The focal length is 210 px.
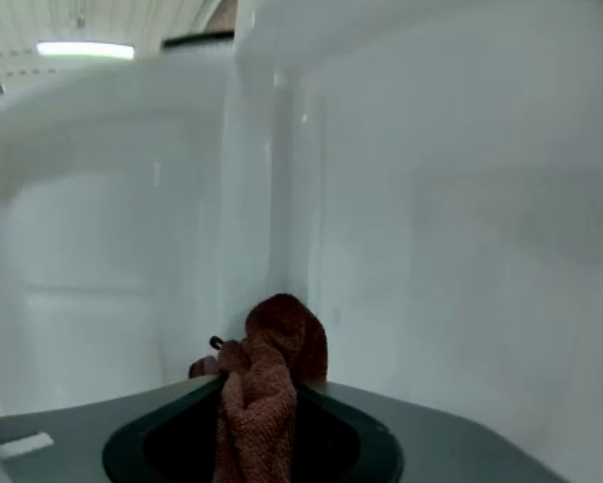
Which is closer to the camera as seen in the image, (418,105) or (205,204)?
(205,204)

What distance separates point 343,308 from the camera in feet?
0.62

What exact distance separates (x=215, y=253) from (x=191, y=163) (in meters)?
0.07

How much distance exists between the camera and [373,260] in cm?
20.3

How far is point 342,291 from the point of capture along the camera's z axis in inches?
7.47

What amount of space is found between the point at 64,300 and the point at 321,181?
0.24 meters

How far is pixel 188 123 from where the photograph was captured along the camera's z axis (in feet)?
0.48

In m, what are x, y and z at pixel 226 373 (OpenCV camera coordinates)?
(-0.034, 0.064, 0.086)

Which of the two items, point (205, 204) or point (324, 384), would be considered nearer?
point (324, 384)

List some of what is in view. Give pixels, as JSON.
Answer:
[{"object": "white cabinet", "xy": [462, 226]}]

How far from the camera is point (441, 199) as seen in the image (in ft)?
0.71

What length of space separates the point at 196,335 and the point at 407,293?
209 mm

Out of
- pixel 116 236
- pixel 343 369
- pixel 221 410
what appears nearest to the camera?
pixel 221 410

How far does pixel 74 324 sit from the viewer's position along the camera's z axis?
0.10m

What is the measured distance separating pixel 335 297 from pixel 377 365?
0.10 meters

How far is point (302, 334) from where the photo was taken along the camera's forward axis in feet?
0.34

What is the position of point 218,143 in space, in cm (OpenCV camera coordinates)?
(-6.2, -7.9, 15.4)

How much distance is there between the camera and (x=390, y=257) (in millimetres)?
210
